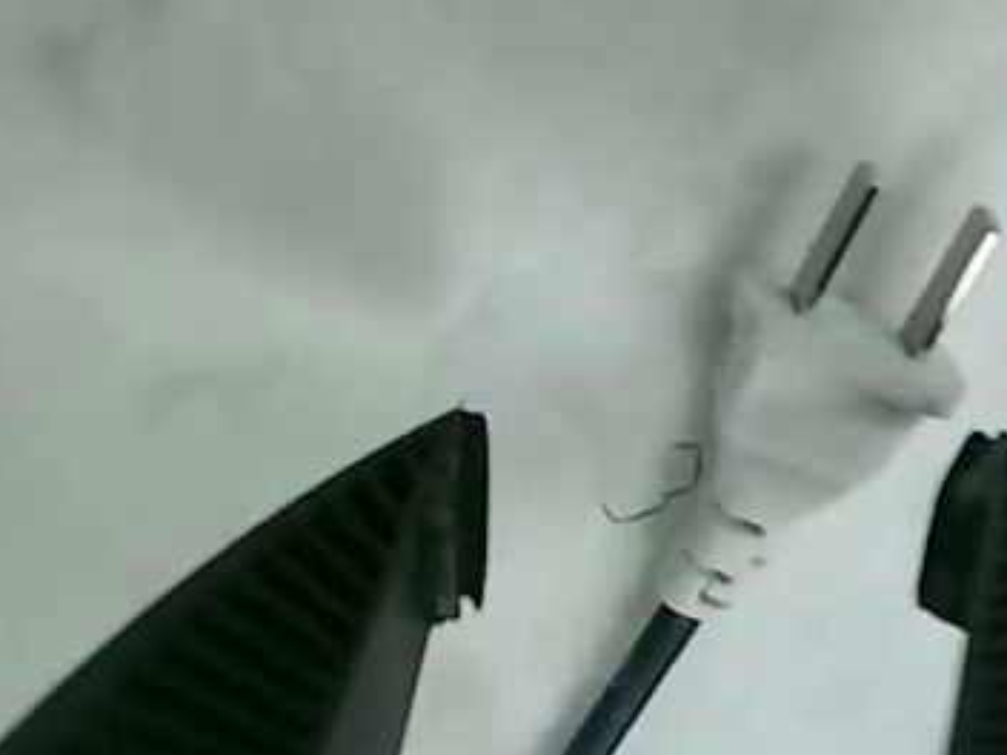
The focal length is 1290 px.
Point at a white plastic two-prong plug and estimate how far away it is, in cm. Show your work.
Position in the image: (819, 384)
Opposite edges: (717, 375), (920, 425)
Span in pixels = sqrt((920 - 717)^2 + (425 - 375)^2) = 209 px
Physical span: about 2.1 cm
Distance from the camera = focal length * physical span / span in pixels = 1290 * 2.1 / 209 = 13.0 cm
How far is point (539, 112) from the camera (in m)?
0.129
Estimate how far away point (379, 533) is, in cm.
11.2
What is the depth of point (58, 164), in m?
0.131
